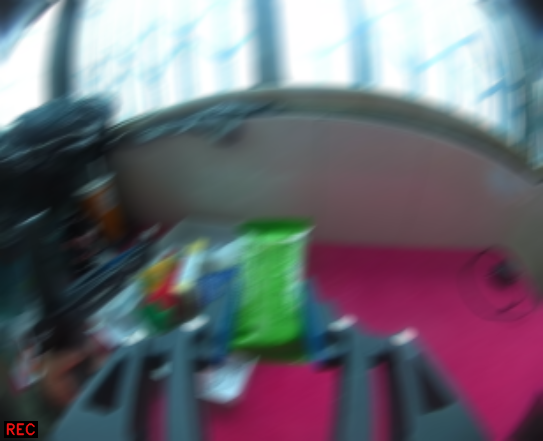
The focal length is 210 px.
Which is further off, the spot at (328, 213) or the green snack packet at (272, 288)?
the spot at (328, 213)
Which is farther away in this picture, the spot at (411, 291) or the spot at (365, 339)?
the spot at (411, 291)
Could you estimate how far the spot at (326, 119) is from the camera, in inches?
11.8 inches
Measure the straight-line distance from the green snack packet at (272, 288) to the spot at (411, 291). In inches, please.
12.7 inches
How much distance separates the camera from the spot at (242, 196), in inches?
16.3 inches
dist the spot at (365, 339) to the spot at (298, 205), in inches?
13.7 inches
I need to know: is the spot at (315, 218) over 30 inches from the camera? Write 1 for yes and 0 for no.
0
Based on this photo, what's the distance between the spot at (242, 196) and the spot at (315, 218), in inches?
5.9 inches
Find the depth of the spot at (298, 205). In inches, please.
15.7 inches
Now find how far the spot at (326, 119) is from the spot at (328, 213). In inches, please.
7.0 inches
